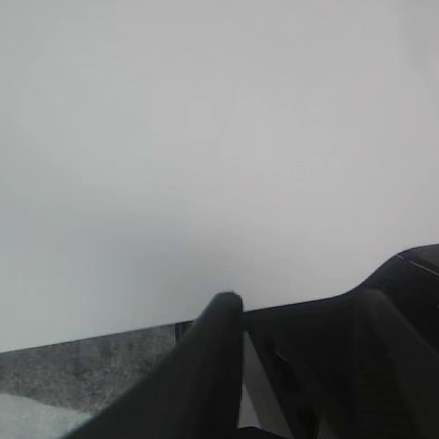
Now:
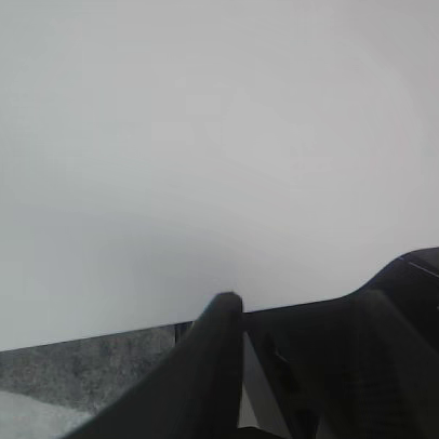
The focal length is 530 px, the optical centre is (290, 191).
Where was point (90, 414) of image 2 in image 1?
[91, 415]
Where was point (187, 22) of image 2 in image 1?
[183, 22]
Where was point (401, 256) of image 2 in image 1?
[399, 254]
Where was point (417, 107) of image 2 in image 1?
[414, 105]
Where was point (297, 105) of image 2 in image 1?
[294, 104]
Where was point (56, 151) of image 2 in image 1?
[54, 153]
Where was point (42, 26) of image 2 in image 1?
[38, 28]
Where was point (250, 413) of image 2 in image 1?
[251, 413]
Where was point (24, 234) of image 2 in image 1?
[22, 235]
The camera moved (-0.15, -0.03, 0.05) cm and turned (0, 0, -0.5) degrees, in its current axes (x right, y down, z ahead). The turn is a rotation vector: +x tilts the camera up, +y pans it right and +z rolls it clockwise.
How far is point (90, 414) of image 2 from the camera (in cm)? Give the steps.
Match in image 1: (91, 415)
Lens distortion: small
Corrected for the turn = (91, 415) rotated by (0, 0, 0.5) degrees = (89, 413)
Parallax in x = 89 - 90 = -1 px, too small to triangulate
Estimated depth ≈ 122.9 cm
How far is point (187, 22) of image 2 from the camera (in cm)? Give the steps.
Match in image 1: (183, 22)
Lens distortion: small
Corrected for the turn = (183, 22) rotated by (0, 0, 0.5) degrees = (184, 21)
Parallax in x = 184 - 187 = -3 px, too small to triangulate
Estimated depth ≈ 33.5 cm
